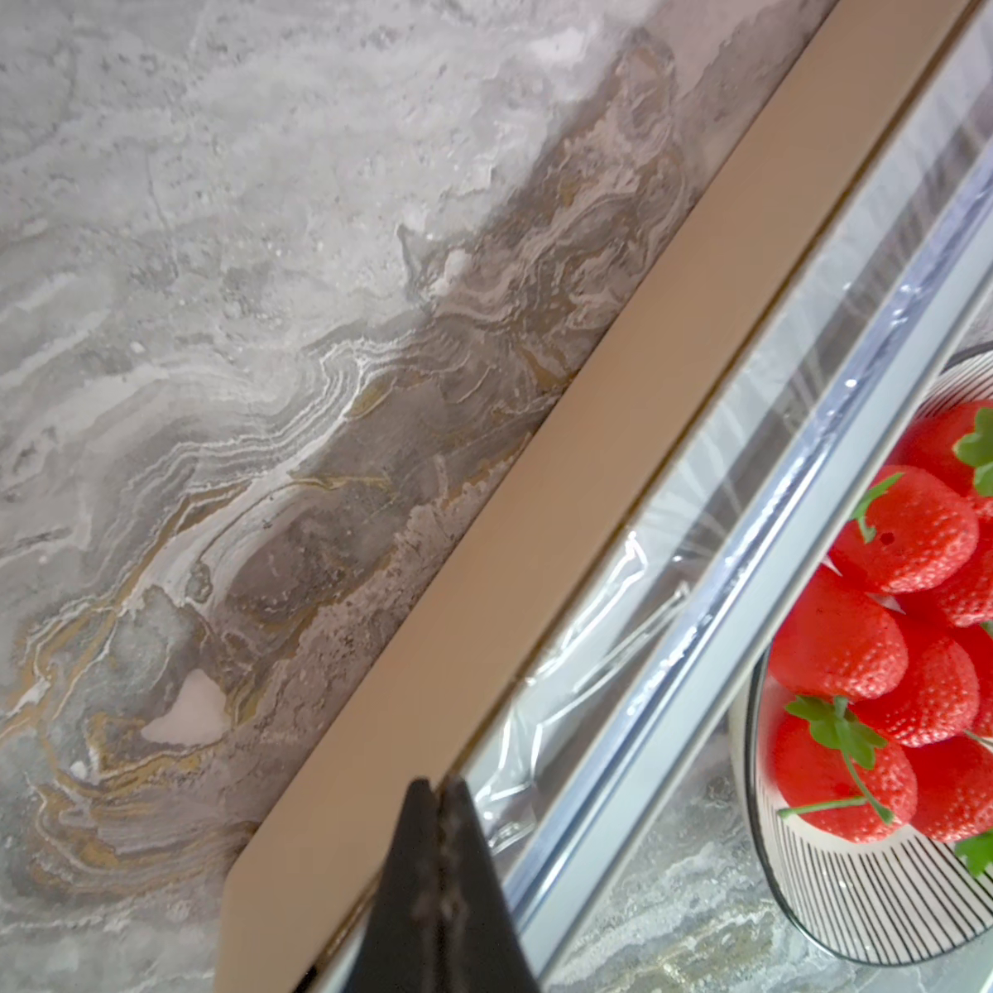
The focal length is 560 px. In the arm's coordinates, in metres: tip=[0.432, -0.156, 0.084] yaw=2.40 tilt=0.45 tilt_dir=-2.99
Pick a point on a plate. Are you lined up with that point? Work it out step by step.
Plate: pixel (889, 904)
Where the gripper would land: (404, 724)
Error right in the picture ≈ 0.187 m
Error up in the picture ≈ -0.108 m
Picture right, in the arm's axes = (cos(yaw), sin(yaw)) = (cos(2.40), sin(2.40)) = (-0.737, 0.675)
Picture up, in the arm's axes = (-sin(yaw), cos(yaw)) = (-0.675, -0.737)
Move = error right × picture right + error up × picture up = 0.187 × (-0.737, 0.675) + (-0.108) × (-0.675, -0.737) = (-0.065, 0.206) m
New position = tip + move = (0.432, -0.156) + (-0.065, 0.206) = (0.367, 0.050) m
Distance to move = √((-0.065)² + 0.206²) = 0.216 m
Lined up (within 0.02 m)? 0.216 ≥ 0.02, so no
